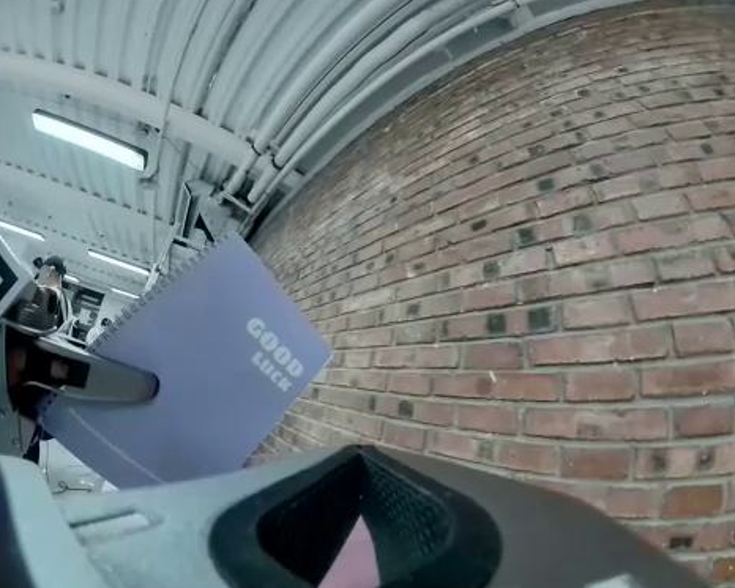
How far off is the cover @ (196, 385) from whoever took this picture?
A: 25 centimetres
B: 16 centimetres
B: 16 centimetres

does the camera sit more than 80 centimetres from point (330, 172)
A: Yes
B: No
A: Yes

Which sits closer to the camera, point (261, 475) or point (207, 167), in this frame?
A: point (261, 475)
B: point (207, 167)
A: point (261, 475)

